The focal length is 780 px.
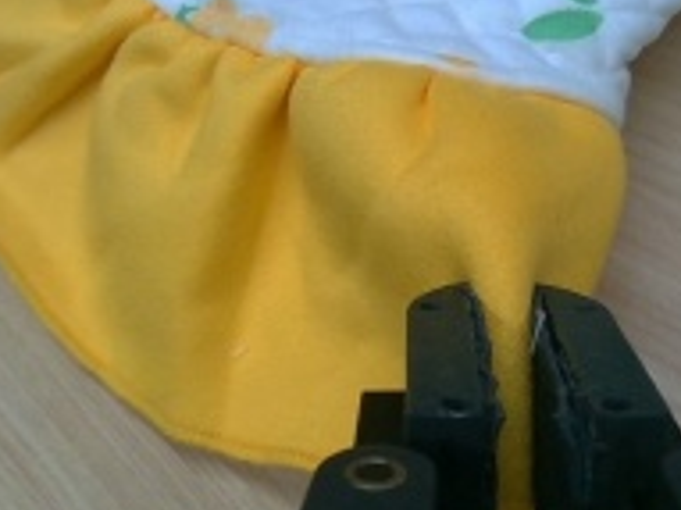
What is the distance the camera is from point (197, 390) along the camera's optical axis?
14.3 cm

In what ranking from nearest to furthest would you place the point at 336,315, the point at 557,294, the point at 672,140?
the point at 557,294 → the point at 336,315 → the point at 672,140

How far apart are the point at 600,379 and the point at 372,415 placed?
25 millimetres

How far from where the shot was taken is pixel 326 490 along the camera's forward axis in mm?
66

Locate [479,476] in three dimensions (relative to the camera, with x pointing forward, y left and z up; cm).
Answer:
(7.3, -1.3, -2.1)

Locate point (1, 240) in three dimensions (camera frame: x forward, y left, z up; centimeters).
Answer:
(19.0, 7.7, 0.3)

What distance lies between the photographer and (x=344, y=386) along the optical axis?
4.93 inches

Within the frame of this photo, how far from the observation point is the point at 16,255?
7.34 inches

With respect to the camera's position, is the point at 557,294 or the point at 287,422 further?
the point at 287,422

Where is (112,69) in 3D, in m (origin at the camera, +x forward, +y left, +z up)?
(0.173, 0.048, 0.039)

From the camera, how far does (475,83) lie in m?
0.119

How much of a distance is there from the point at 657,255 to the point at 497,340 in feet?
0.222

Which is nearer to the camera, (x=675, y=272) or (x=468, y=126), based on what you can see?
(x=468, y=126)

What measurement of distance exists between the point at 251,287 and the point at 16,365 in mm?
64

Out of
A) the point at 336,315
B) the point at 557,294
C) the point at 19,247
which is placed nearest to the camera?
the point at 557,294

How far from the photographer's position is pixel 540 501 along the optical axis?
3.31 inches

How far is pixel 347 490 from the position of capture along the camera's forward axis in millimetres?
66

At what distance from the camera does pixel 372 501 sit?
64 mm

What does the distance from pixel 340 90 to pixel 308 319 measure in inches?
1.52

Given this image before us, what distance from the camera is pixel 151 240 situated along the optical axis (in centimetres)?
14.8

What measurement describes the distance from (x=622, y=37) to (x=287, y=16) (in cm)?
6.2

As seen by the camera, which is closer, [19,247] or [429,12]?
[429,12]

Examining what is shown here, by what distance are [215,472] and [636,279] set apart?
3.45 inches
